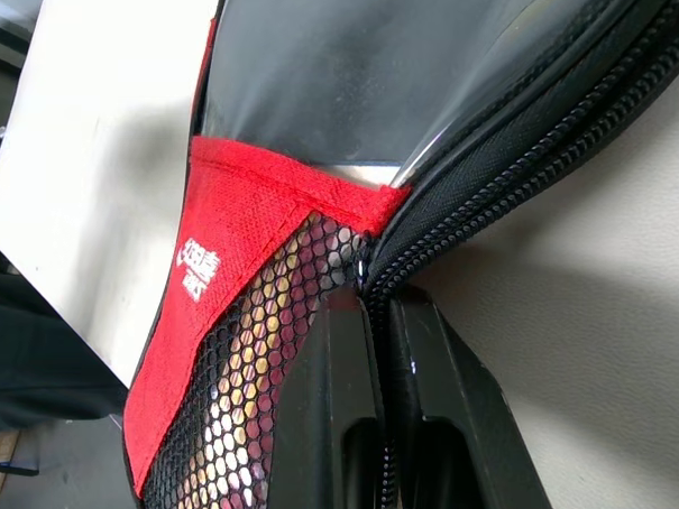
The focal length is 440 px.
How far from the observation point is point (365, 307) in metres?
0.08

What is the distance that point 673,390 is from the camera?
0.279 ft

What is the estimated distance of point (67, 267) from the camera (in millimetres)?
349

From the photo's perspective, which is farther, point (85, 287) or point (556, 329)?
point (85, 287)

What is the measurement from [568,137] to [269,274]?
0.07 meters

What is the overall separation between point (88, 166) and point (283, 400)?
0.38 meters

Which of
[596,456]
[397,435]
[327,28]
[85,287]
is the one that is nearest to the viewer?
[397,435]

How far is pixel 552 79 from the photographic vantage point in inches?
2.72

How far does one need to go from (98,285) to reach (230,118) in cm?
19.9

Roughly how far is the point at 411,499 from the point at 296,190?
71 millimetres

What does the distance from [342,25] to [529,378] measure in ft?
0.35

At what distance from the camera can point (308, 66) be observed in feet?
0.43

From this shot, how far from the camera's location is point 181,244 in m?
0.16

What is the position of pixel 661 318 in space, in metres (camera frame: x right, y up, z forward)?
(0.063, -0.013, 0.088)

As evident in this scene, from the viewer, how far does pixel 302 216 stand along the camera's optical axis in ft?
0.35

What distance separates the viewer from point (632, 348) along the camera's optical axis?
9.0cm

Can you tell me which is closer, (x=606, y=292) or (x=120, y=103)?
(x=606, y=292)

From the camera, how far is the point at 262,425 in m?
0.10

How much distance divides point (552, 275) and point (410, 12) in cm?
7.4

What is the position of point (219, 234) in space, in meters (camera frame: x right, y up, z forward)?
(-0.036, 0.006, 0.130)

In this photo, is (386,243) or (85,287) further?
(85,287)

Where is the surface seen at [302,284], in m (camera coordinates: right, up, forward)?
(-0.009, -0.007, 0.102)

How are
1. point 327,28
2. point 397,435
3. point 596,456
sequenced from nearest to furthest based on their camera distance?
point 397,435 → point 596,456 → point 327,28
